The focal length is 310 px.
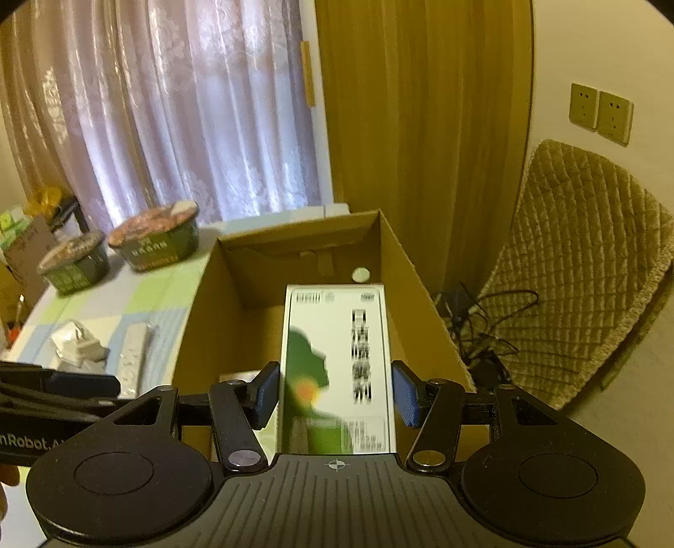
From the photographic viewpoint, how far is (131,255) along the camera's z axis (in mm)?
530

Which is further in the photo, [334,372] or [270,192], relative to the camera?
[270,192]

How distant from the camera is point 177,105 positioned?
1124 mm

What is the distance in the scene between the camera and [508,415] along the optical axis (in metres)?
0.068

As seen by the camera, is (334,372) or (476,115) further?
(476,115)

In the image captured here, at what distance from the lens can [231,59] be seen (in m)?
1.041

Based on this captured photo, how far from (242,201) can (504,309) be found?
127.9 centimetres

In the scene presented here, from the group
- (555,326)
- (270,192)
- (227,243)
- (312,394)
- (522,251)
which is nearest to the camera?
(312,394)

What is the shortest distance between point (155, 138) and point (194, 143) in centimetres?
20.6

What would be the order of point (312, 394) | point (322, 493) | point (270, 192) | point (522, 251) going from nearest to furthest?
point (322, 493)
point (312, 394)
point (522, 251)
point (270, 192)

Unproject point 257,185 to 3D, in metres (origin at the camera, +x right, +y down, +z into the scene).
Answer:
(-0.366, -0.503, 1.442)

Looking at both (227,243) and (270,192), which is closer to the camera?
(227,243)

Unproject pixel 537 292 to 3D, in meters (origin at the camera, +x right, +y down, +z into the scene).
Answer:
(0.444, 0.007, 0.576)

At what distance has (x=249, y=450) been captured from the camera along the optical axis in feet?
0.197

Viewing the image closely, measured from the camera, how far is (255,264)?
1.333ft

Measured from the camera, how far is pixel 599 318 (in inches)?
15.98

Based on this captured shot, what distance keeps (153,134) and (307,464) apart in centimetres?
159.0

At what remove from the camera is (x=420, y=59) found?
0.459 meters

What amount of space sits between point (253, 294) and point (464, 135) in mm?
520

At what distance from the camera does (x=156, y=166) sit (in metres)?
1.267

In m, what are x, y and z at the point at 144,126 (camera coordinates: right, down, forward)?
(-0.881, -0.763, 1.134)

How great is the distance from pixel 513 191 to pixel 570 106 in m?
0.261

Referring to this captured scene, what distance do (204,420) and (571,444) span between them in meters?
0.099
